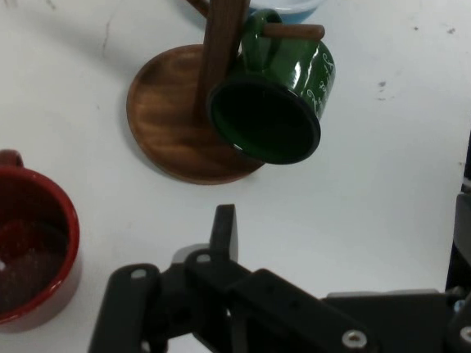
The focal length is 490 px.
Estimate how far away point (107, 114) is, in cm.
44.4
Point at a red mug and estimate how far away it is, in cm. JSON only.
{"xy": [38, 219], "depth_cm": 38.3}
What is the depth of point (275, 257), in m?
0.424
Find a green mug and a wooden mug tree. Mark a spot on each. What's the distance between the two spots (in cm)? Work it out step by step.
Green mug: at (266, 109), depth ≈ 41.3 cm
Wooden mug tree: at (172, 129), depth ≈ 44.3 cm
Gap across the image ≈ 8.5 cm
Depth gap = 44.3 - 41.3 = 3.0 cm
Straight-line distance = sqrt(gap across the image^2 + depth gap^2) = sqrt(8.5^2 + 3.0^2) = 9.0 cm
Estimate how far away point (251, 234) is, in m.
0.428
